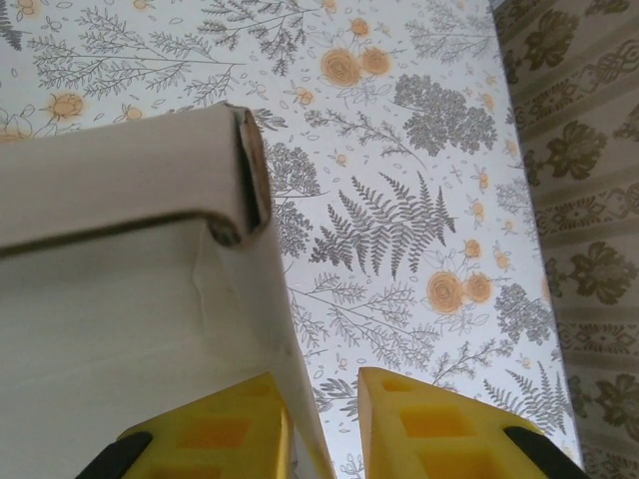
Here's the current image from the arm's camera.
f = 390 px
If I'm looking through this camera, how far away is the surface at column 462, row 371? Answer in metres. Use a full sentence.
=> The estimated depth of the surface at column 462, row 371 from the camera is 0.364 metres.
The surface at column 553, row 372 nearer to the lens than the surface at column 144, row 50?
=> no
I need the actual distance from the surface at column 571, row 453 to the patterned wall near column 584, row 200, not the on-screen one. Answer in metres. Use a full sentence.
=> The 3D distance between the surface at column 571, row 453 and the patterned wall near column 584, row 200 comes to 0.269 metres.
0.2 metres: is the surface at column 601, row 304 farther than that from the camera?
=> yes
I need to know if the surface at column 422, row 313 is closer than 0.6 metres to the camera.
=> yes
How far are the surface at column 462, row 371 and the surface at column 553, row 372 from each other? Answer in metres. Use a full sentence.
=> A straight line from the surface at column 462, row 371 to the surface at column 553, row 372 would be 0.117 metres long.
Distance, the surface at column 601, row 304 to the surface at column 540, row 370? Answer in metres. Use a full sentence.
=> Between the surface at column 601, row 304 and the surface at column 540, row 370, the distance is 0.106 metres.
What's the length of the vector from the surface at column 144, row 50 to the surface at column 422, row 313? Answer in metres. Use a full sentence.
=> A straight line from the surface at column 144, row 50 to the surface at column 422, row 313 would be 0.328 metres long.
